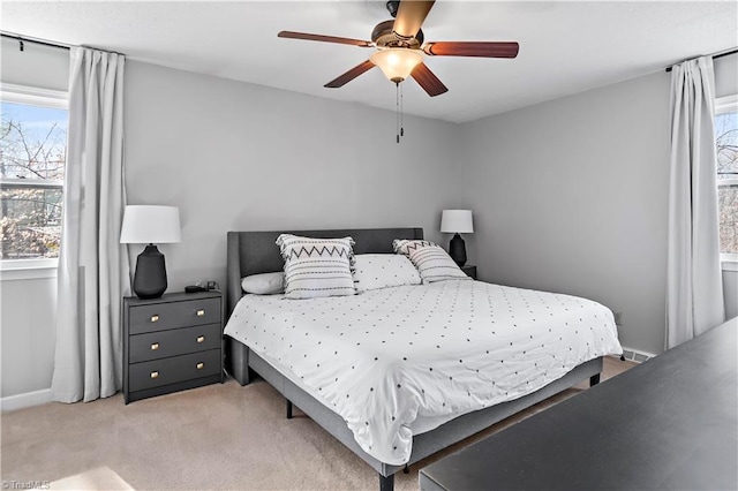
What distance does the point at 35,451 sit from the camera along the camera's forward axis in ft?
7.66

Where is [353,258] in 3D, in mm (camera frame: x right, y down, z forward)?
(-143, 122, 3793)

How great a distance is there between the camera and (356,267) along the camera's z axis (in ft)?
12.2

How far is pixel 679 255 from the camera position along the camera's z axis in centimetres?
339

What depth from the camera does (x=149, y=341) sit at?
303 centimetres

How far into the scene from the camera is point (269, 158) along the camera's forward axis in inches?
156

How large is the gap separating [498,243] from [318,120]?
101 inches

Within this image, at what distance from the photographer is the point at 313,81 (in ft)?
12.4

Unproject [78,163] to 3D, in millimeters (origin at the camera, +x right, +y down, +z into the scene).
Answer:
(-2132, -606, 3035)

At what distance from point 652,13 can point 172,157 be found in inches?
141

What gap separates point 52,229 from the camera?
10.2ft

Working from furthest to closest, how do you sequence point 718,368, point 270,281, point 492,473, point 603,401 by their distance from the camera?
point 270,281, point 718,368, point 603,401, point 492,473

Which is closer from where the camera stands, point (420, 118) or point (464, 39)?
point (464, 39)

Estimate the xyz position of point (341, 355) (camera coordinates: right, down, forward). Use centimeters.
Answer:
(-14, 55, 207)

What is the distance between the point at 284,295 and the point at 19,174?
211cm

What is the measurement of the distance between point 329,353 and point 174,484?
982 mm

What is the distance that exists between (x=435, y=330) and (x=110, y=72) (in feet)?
9.96

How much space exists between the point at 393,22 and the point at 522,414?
8.33ft

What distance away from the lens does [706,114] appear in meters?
3.27

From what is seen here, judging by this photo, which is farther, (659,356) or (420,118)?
(420,118)

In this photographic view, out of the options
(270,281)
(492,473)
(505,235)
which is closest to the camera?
(492,473)

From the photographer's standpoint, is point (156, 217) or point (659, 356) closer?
point (659, 356)

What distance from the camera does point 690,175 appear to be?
333 centimetres
